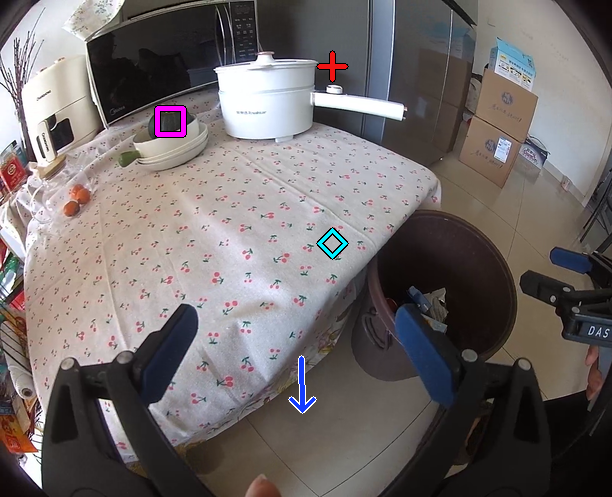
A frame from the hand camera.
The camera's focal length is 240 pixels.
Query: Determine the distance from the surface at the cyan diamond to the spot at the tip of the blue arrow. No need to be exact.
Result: 367 mm
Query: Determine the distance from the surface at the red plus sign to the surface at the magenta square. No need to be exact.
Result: 474 mm
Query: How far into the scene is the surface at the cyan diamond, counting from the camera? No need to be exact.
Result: 268 mm
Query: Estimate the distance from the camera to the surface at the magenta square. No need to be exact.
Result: 379 mm
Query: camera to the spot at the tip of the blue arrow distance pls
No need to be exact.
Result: 391 mm
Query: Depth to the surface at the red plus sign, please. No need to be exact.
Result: 540 mm
